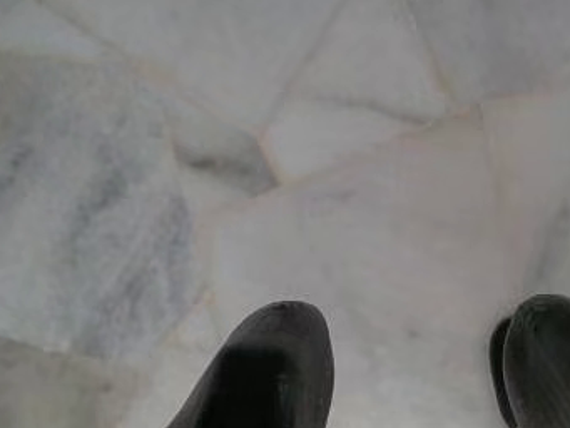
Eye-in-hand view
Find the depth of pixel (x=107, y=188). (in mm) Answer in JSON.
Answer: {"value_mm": 788}
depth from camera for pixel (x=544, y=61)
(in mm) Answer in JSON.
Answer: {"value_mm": 657}
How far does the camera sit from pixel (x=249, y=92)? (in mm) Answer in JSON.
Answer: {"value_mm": 744}
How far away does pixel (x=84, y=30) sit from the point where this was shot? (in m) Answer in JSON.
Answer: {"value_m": 0.824}
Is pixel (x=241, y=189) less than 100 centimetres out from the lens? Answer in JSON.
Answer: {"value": true}
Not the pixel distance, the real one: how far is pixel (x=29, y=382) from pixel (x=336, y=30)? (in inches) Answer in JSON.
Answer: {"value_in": 20.6}
